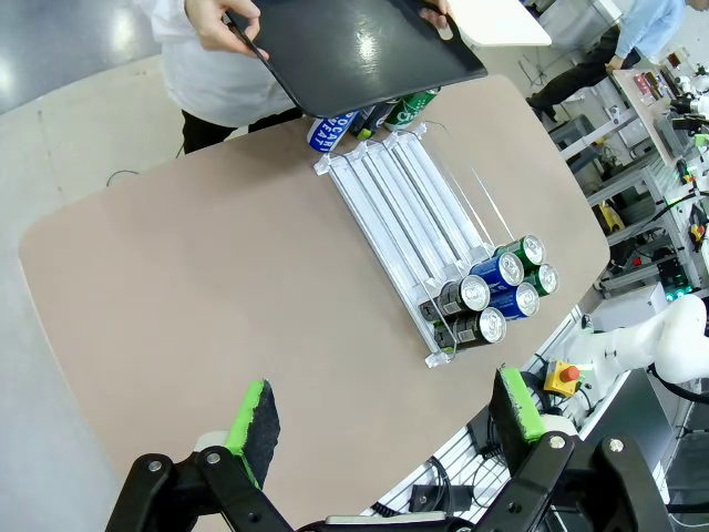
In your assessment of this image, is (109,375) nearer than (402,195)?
Yes

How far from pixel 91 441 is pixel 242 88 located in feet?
3.87

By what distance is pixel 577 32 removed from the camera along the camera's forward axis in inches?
110.99

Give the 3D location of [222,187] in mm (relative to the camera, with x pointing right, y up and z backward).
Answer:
(-196, 123, -569)

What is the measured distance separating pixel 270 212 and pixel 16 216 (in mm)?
1254

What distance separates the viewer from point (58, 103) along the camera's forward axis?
126.8 cm

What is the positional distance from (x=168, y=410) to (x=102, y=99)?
4.998ft

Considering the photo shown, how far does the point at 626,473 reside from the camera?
7.6cm

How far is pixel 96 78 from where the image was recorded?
1.37 m

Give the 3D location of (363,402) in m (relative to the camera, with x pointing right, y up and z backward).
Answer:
(0.015, -0.195, -0.572)

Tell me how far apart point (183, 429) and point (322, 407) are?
0.20 m

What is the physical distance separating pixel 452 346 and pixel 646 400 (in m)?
0.92

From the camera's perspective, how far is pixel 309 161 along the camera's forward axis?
2.104 feet

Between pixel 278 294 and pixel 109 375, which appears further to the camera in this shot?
pixel 278 294

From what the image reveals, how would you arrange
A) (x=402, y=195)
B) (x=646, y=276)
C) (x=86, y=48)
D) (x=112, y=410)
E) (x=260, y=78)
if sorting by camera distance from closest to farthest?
(x=112, y=410)
(x=260, y=78)
(x=402, y=195)
(x=86, y=48)
(x=646, y=276)

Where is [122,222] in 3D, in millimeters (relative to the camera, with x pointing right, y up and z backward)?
(-323, 68, -496)

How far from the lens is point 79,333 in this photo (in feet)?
1.44

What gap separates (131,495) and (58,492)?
1.44m

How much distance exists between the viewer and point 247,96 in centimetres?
65.4

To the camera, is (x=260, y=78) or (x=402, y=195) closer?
(x=260, y=78)

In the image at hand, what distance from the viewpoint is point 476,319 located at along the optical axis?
0.55 metres

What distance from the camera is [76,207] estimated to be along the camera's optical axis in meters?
0.47

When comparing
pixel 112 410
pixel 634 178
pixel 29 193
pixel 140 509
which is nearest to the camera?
pixel 140 509
